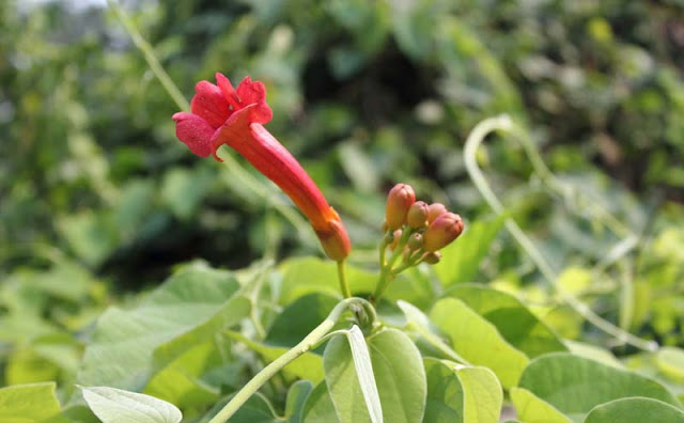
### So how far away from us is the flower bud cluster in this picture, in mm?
around 323mm

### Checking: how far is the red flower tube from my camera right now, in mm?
around 331mm

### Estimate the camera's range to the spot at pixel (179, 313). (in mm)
around 363mm

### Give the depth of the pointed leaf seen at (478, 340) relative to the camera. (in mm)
around 338mm

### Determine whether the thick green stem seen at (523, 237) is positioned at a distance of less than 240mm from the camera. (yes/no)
no

